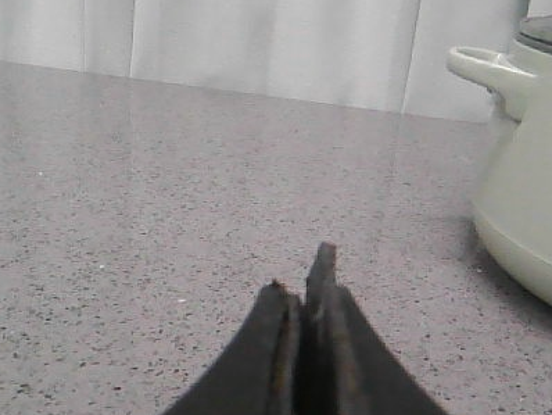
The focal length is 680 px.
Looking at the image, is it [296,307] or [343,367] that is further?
[296,307]

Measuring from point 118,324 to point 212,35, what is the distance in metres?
0.513

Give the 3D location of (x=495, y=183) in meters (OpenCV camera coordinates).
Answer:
(0.118, -0.013, 0.361)

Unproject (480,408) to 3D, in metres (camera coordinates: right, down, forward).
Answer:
(0.082, 0.081, 0.275)

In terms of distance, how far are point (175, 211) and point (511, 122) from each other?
0.212 metres

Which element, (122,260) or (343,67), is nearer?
(122,260)

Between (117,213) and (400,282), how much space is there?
17.8cm

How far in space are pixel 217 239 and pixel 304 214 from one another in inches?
2.94

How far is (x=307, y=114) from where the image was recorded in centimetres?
72.3

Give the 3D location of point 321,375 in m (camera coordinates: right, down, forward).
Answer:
(0.007, 0.026, 0.106)

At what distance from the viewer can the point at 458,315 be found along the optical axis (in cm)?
34.4

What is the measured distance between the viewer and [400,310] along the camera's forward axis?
1.126 feet

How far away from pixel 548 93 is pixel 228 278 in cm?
18.5

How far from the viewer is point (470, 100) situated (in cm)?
75.8

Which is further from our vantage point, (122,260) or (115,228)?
(115,228)

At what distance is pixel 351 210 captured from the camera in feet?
1.540

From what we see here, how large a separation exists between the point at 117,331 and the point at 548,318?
21.5cm

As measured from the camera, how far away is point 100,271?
354 mm

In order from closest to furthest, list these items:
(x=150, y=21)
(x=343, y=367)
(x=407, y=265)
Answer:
(x=343, y=367)
(x=407, y=265)
(x=150, y=21)

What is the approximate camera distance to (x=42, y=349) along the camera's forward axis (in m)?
0.288

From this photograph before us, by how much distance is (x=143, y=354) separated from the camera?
290 mm

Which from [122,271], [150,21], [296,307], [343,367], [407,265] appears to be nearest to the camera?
[343,367]

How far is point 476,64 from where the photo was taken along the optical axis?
342mm
